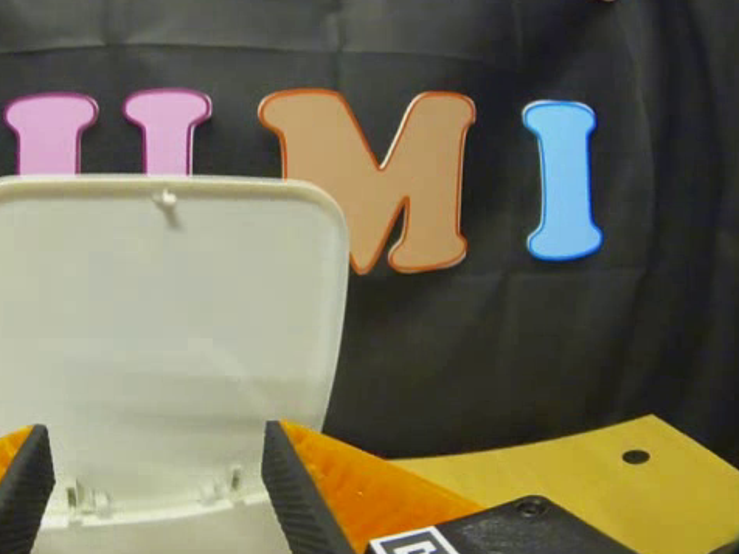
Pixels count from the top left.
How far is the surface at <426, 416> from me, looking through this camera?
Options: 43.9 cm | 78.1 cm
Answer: 78.1 cm
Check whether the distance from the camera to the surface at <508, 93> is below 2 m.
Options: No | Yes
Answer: Yes
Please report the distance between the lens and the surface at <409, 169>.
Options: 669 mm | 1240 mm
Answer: 669 mm
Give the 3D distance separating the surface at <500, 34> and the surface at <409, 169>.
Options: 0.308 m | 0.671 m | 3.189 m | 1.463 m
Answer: 0.308 m
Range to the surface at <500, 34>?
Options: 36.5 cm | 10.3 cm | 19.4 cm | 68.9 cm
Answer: 68.9 cm
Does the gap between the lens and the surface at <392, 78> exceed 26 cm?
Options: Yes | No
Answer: Yes
